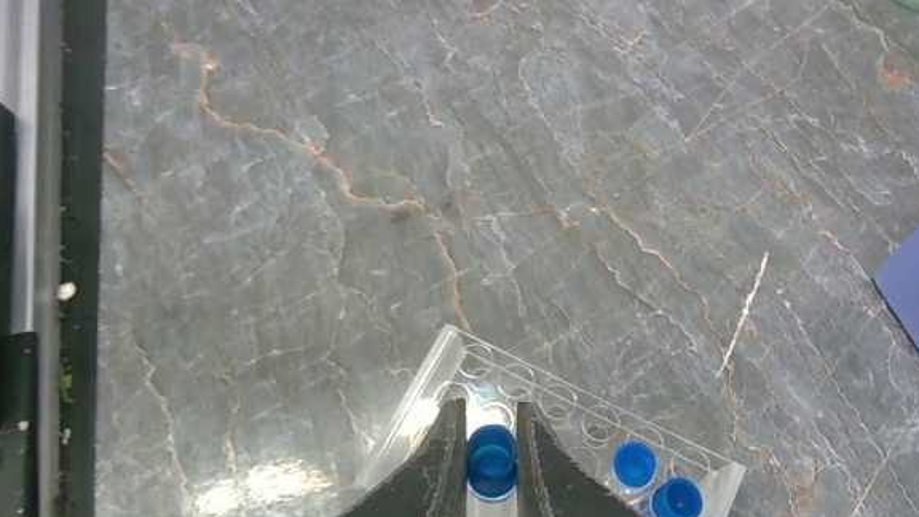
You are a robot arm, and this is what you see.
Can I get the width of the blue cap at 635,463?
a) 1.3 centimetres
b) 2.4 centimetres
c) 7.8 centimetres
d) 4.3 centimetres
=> a
